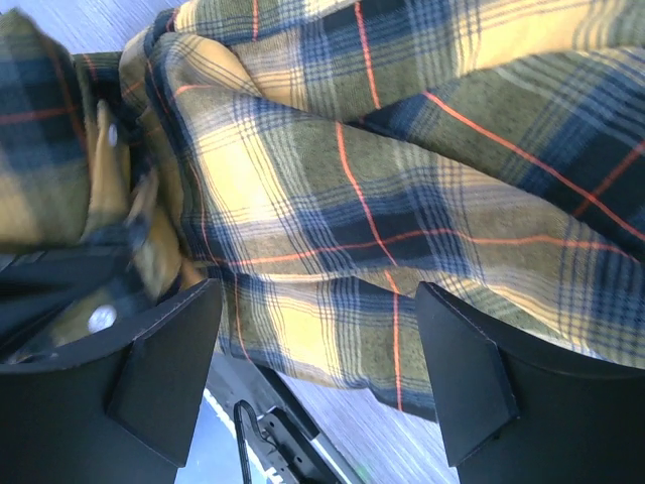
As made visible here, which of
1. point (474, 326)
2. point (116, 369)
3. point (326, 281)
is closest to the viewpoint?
point (116, 369)

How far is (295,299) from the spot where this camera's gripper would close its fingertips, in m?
0.110

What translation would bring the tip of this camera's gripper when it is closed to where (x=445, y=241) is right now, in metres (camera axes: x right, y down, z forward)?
(0.056, -0.018, 0.022)

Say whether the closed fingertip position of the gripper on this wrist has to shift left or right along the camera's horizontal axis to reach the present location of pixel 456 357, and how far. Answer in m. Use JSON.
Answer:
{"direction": "right", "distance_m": 0.038}

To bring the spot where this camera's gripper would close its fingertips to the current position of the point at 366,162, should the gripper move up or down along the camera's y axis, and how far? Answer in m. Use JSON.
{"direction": "up", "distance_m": 0.052}

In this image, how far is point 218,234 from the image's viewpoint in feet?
0.802

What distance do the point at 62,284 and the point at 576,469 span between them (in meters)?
0.224

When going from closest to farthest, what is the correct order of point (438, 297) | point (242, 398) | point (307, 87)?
1. point (438, 297)
2. point (307, 87)
3. point (242, 398)

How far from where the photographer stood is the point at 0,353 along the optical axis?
0.613 feet

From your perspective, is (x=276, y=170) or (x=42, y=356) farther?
(x=276, y=170)

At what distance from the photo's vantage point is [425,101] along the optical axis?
0.166m

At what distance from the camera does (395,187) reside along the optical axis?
16.9 centimetres

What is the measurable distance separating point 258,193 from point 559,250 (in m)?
0.140

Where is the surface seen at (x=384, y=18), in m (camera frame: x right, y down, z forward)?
(0.025, -0.092, 0.162)

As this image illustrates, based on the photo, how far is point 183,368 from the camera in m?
0.111

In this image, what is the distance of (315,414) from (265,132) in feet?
0.812

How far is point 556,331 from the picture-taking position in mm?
144

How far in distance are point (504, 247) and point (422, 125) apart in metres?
0.062

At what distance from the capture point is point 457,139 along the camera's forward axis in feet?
0.526

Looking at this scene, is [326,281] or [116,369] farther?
[326,281]

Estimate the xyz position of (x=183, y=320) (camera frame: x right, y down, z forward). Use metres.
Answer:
(-0.039, 0.022, 0.110)

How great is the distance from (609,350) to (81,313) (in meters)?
0.243

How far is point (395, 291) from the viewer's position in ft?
0.708

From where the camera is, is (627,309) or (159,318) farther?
(627,309)

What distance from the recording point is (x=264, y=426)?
38.1 centimetres

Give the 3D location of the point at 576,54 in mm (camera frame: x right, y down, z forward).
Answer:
(81, -60, 125)

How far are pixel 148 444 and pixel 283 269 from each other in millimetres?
146
